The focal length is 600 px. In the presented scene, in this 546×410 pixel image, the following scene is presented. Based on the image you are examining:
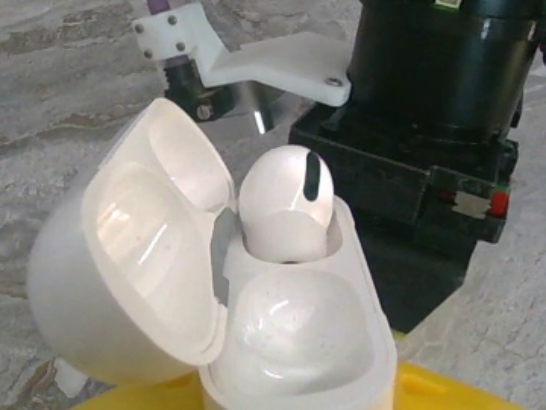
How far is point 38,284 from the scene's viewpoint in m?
0.062

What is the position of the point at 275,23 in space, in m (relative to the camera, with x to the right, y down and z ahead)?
(0.002, -0.132, 0.425)

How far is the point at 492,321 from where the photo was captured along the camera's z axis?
0.874ft

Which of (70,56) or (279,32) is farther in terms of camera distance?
(279,32)

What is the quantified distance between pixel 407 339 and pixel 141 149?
207 mm

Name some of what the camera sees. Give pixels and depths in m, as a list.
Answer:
- white case (298, 369): 0.062 m
- lid (138, 246): 0.063 m

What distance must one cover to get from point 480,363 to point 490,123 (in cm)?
12.2

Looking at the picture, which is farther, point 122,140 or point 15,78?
point 15,78

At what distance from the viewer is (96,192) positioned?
0.062 meters

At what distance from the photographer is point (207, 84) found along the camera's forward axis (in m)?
0.193

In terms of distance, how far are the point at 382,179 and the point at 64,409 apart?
148 mm

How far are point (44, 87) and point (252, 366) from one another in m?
0.332

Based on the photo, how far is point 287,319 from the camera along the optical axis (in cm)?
6.6

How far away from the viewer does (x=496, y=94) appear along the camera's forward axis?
16.9 cm

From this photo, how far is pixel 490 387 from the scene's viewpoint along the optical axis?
0.244m

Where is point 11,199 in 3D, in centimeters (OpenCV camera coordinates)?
(-12.8, -0.3, 29.1)

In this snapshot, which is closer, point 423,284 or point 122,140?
point 122,140

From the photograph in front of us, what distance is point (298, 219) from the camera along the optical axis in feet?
0.248
